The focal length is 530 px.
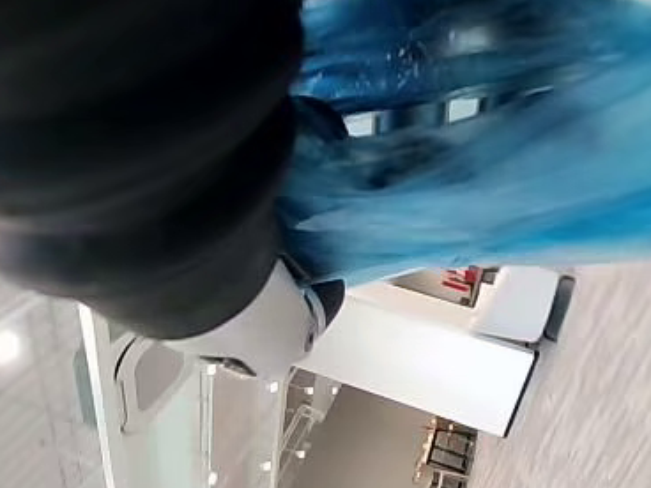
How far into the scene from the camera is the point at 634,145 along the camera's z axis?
0.356ft

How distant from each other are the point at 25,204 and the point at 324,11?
0.171ft

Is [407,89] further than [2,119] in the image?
Yes

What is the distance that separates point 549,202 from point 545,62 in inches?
1.10

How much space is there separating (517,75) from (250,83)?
0.174ft

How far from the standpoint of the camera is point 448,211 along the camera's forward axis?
0.103 meters

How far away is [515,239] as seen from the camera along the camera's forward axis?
10.7 centimetres

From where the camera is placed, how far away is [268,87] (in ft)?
0.196

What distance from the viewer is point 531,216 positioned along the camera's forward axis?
4.08 inches

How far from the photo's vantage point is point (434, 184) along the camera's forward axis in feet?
0.329

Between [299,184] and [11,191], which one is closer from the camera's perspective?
[11,191]

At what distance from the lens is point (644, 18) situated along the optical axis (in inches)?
3.86

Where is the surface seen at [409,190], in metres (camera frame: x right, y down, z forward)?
(0.016, -0.010, 0.101)

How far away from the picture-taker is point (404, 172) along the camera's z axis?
99mm

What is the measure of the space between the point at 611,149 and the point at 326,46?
5.9 centimetres

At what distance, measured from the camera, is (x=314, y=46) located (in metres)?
0.088

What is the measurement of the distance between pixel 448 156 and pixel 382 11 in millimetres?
28

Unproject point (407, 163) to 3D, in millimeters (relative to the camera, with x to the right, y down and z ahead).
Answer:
(15, -15, 98)

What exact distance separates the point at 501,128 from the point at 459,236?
0.076ft

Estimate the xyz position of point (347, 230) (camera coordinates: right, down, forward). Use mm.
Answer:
(4, -3, 105)

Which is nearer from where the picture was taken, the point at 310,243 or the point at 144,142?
the point at 144,142
